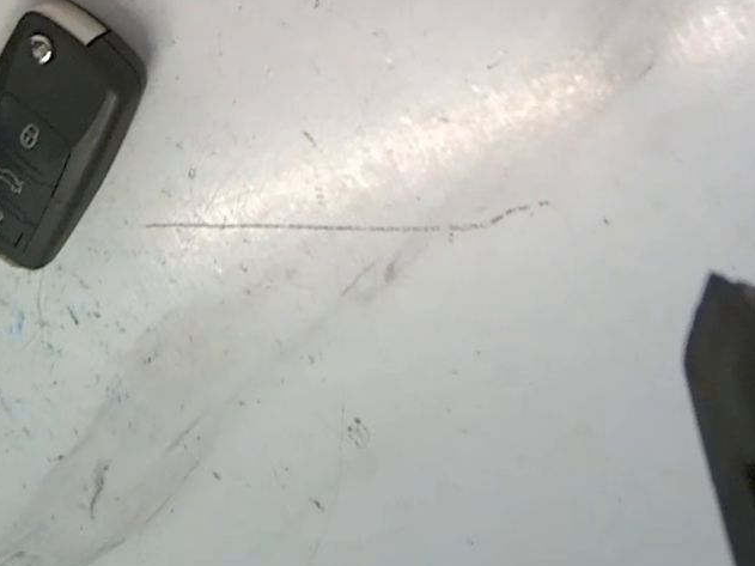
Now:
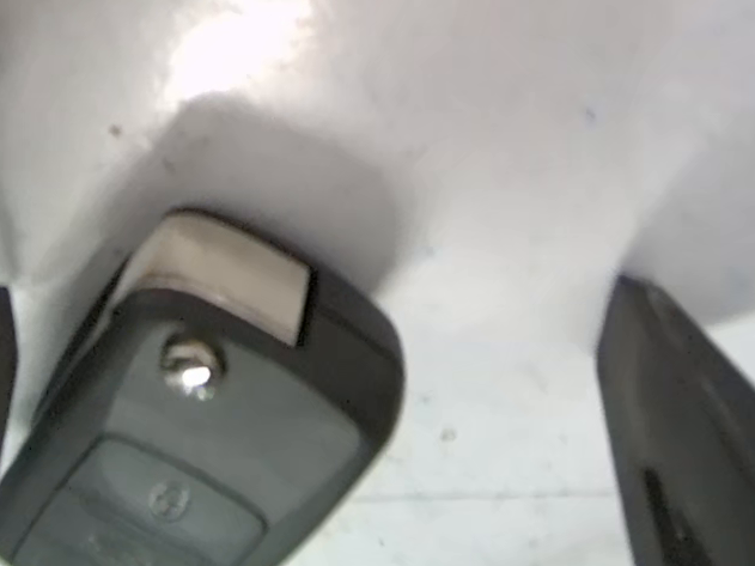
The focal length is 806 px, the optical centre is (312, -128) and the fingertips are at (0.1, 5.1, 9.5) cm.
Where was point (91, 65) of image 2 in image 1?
out of view
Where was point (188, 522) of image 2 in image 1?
[38, 151]
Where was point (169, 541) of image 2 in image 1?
[30, 167]
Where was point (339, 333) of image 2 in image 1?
[110, 50]
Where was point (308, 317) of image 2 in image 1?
[97, 39]
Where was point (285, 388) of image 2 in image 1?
[80, 64]
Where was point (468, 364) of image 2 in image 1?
[197, 119]
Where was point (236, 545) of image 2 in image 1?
[57, 167]
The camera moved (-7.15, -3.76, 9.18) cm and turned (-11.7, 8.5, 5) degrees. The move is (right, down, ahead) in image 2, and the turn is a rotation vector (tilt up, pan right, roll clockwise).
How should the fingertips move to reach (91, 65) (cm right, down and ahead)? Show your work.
Match in image 1: out of view, so can't triangulate
Depth ≈ 8.4 cm
Right of the camera = (x − centre x) × depth ÷ focal length = (91 − 312) × 8.4 ÷ 806 = -2.3 cm
Down from the camera = (y − centre y) × depth ÷ focal length = (65 − (-128)) × 8.4 ÷ 806 = 2.0 cm
Offset = (right, down, depth) − fingertips = (-2.3, 2.0, 8.4) − (0.1, 5.1, 9.5) = (-2.4, -3.1, -1.1) cm
Between the fingers? no
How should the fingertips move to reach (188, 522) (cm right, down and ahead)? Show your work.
Match in image 1: (38, 151)
Lens distortion: small
Corrected for the turn = (38, 151) rotated by (11.7, -8.5, -5) degrees = (-66, 15)
Shift in y = 15 − 522 = -507 px
Pixels from centre = 15 − (-128) = 143 px
Depth = (focal length × move down − pixels from centre × move ahead) ÷ shift = (806 × (-3.76) − 143 × 9.18) ÷ (-507) = (-3030.56 − 1312.74) ÷ (-507) = -4343.3 ÷ (-507) = 8.6 cm
Right of the camera ≈ -1.3 cm
Down from the camera ≈ 6.5 cm
Offset = (right, down, depth) − fingertips = (-1.3, 6.5, 8.6) − (0.1, 5.1, 9.5) = (-1.4, 1.4, -0.9) cm
Between the fingers? yes
